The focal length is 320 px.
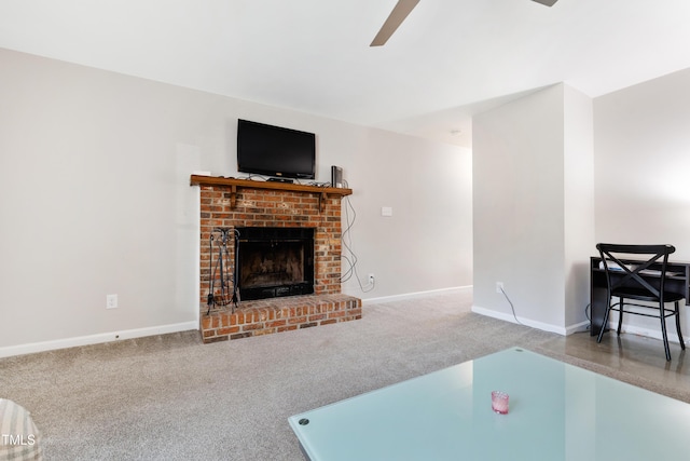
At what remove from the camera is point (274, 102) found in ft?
10.9

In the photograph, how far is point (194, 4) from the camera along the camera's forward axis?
194 cm

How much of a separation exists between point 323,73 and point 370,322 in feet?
7.78

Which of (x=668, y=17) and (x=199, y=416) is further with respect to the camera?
(x=668, y=17)

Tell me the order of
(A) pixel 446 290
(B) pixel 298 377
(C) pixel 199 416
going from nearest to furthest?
(C) pixel 199 416
(B) pixel 298 377
(A) pixel 446 290

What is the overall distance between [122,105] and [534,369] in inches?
138

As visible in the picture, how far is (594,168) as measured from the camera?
323 cm

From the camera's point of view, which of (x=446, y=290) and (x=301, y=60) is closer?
(x=301, y=60)

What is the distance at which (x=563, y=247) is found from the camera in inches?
114

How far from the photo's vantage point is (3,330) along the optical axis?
234 centimetres

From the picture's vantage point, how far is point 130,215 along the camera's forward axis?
2.77 m

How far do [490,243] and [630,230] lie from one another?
1.21 m

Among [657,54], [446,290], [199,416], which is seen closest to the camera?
[199,416]

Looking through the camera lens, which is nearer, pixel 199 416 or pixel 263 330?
pixel 199 416

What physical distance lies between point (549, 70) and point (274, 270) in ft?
10.3

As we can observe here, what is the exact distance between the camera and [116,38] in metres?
2.26

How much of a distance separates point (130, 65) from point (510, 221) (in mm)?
3781

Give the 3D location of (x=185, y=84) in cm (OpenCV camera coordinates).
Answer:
(-147, -135, 295)

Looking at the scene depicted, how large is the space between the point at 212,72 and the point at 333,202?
1.74 meters

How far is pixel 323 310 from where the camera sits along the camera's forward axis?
3141mm

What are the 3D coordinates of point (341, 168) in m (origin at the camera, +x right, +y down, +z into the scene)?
(-0.05, -0.74, 3.83)

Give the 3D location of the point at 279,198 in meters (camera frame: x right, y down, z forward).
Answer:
(-0.70, -0.34, 3.40)

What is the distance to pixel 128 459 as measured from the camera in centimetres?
127
